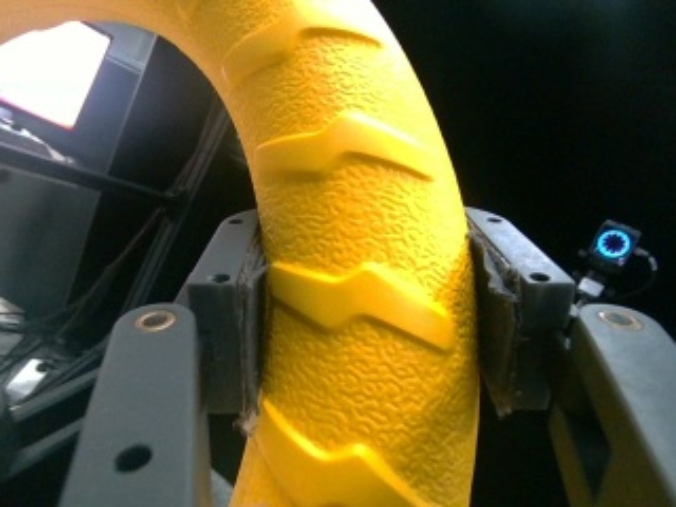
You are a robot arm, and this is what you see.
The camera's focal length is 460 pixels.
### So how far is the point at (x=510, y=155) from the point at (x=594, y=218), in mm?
Approximately 227 mm.

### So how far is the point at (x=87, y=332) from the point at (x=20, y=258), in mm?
Approximately 444 mm.

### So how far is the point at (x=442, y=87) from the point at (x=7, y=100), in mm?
Approximately 1311 mm.

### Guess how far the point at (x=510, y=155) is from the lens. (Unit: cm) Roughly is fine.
Approximately 105 cm.

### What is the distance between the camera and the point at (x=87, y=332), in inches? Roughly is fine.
Approximately 61 in.

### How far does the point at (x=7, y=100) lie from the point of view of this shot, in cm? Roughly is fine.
Approximately 139 cm.

